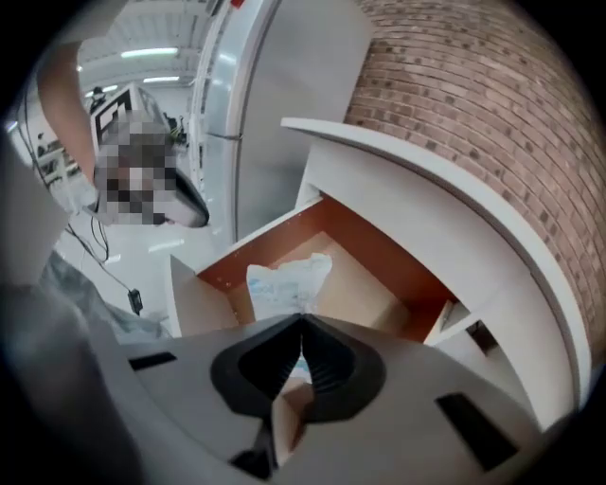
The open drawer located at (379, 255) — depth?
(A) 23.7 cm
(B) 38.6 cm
(A)

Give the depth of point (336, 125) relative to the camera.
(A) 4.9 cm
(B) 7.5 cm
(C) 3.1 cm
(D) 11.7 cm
(D)

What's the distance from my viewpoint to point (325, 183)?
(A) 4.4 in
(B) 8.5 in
(B)

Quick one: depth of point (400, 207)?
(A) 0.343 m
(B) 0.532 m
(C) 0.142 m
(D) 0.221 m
(C)

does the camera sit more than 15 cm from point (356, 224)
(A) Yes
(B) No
(A)

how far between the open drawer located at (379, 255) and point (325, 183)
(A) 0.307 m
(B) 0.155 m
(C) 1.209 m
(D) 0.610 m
(B)

